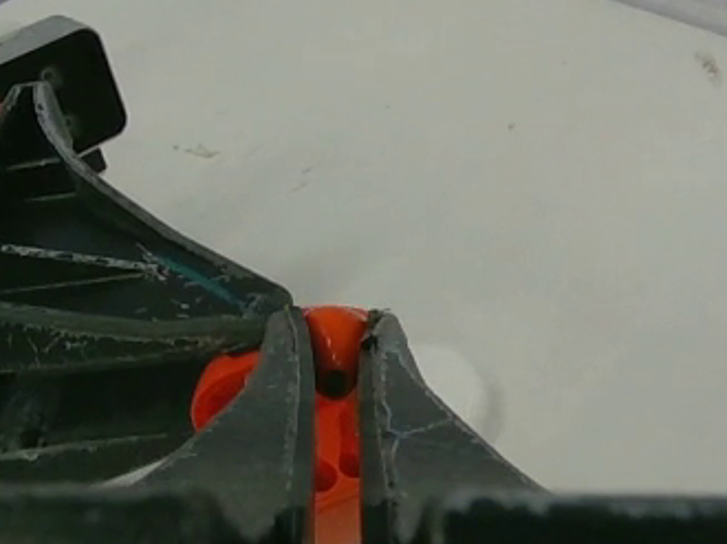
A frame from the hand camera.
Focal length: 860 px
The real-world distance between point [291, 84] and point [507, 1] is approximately 15.8 cm.
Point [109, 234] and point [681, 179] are 31.5 cm apart.
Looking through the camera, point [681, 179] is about 42.6 cm away.
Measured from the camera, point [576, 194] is 42.6 cm away.
